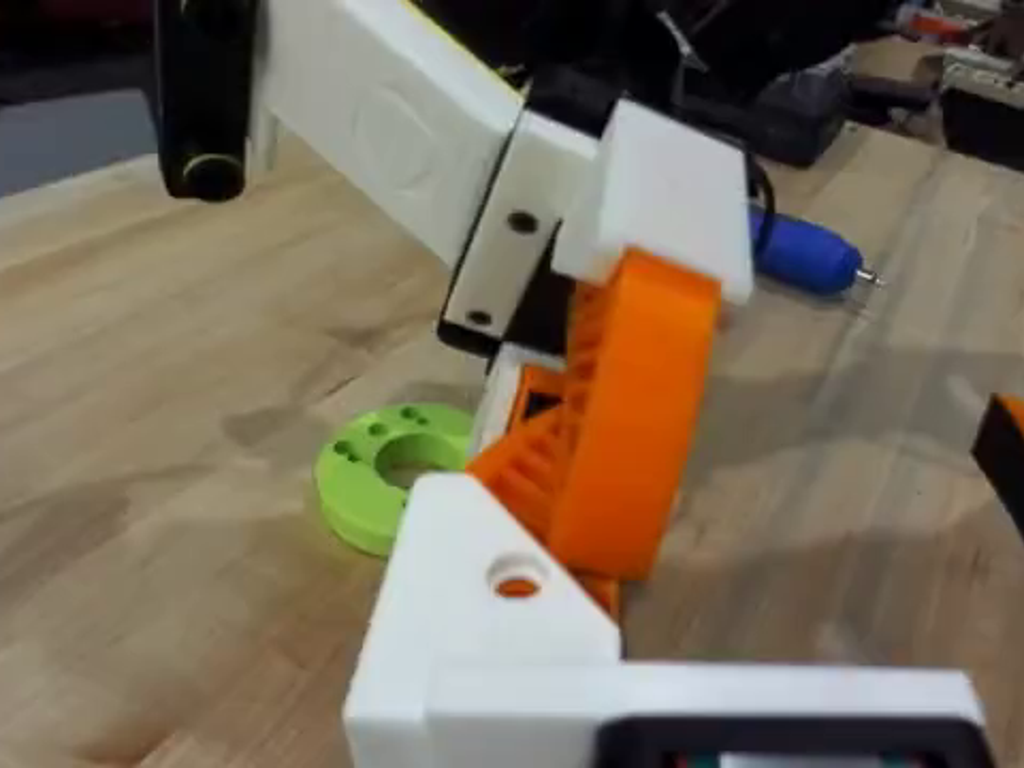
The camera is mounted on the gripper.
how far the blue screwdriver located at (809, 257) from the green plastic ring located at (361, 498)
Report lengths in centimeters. ~36.5 cm
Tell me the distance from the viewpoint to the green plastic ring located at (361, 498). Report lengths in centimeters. ~34.3 cm
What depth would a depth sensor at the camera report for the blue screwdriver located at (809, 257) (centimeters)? ~56.3 cm
